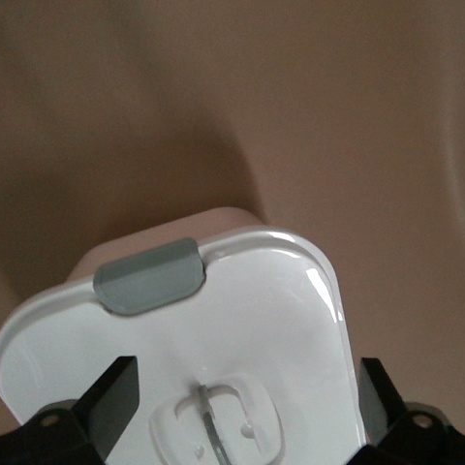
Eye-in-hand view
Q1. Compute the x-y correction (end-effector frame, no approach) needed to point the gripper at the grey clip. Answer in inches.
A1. 3 inches left; 1 inch up.

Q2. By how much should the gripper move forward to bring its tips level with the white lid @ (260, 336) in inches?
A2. 4 inches.

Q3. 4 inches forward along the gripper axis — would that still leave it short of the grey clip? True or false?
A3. False.

